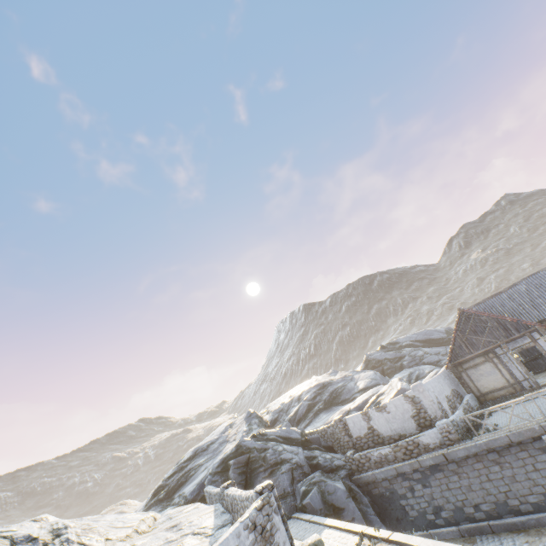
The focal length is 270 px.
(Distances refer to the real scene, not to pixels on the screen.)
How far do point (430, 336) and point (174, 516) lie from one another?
3598 centimetres

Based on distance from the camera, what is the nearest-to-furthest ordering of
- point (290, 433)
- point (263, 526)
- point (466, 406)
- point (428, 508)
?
1. point (263, 526)
2. point (428, 508)
3. point (466, 406)
4. point (290, 433)

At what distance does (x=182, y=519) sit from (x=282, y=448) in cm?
705

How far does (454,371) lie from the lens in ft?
63.5

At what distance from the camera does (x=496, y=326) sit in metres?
18.0

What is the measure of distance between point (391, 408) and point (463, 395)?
5832mm

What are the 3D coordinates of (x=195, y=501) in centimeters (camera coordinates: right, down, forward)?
(-534, 1579, 1889)

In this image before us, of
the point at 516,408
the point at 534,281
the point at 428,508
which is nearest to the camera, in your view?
the point at 428,508

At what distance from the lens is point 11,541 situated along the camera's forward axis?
36.5 ft

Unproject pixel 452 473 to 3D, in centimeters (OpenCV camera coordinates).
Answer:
(924, 1033, 1404)

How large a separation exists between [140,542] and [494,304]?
29062mm

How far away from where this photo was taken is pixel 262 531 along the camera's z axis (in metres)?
8.33

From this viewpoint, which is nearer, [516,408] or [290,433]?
[516,408]

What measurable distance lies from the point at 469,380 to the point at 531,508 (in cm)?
775

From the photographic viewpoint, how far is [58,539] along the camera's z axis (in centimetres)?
1145

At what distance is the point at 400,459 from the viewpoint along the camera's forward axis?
51.9ft

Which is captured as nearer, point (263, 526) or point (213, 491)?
point (263, 526)

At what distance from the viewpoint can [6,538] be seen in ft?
37.0

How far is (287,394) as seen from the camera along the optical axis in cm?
3494

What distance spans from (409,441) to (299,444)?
25.0 feet

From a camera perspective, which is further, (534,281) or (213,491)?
(534,281)

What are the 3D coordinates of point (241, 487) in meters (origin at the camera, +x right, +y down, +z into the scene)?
(-2.04, 13.68, 17.41)

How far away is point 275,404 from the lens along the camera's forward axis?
3406 centimetres
